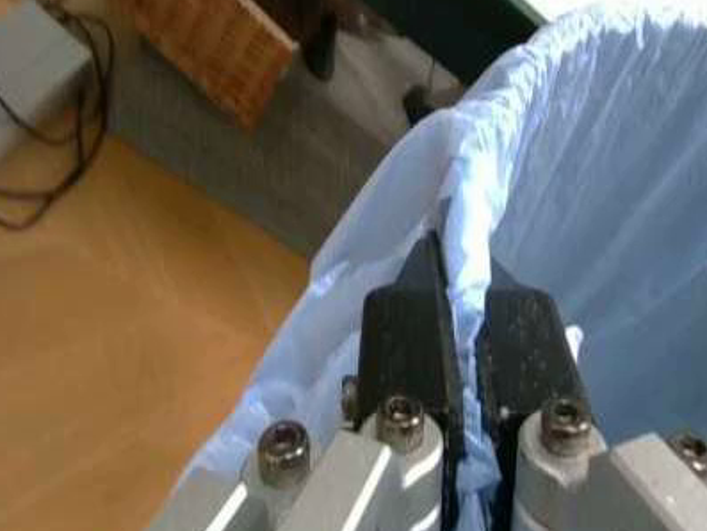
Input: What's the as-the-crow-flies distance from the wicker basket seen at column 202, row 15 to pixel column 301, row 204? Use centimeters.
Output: 30.3
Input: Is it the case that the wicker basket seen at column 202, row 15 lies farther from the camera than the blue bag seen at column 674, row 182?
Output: Yes.
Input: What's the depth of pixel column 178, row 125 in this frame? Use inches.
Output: 41.7
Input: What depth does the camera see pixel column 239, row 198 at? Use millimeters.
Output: 1125
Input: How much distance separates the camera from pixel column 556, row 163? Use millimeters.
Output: 187
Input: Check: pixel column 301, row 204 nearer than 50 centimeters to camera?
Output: No.
